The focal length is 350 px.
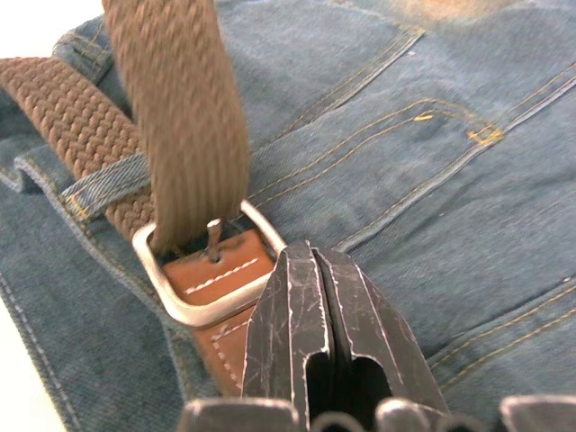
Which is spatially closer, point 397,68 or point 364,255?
point 364,255

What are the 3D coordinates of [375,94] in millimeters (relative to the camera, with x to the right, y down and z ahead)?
(43, -62, 179)

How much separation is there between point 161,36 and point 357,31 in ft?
0.584

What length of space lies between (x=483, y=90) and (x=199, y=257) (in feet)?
0.572

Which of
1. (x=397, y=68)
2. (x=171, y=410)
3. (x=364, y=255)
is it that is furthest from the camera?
(x=397, y=68)

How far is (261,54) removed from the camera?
8.25 inches

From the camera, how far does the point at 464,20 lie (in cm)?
22.8

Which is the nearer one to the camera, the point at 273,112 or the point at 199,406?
the point at 199,406

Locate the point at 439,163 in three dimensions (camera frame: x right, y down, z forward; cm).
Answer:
(6.7, -2.4, 15.7)

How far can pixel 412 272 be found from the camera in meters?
0.126

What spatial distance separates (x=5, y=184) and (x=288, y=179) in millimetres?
128

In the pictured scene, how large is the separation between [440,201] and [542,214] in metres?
0.041

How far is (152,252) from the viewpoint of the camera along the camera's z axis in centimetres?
11.5

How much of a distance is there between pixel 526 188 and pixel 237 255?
12.8 centimetres

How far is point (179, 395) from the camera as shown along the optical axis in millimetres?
105

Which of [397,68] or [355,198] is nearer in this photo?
[355,198]

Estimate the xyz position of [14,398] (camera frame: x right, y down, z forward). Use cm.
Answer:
(-8.5, 5.6, 10.7)

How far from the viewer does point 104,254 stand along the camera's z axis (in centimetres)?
12.7

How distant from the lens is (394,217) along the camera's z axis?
13.9 cm

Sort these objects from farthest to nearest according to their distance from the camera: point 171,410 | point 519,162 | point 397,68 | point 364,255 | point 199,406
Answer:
1. point 397,68
2. point 519,162
3. point 364,255
4. point 171,410
5. point 199,406

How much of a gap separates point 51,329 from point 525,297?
162mm

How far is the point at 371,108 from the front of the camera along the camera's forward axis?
0.172 m

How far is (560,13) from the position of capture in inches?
8.12
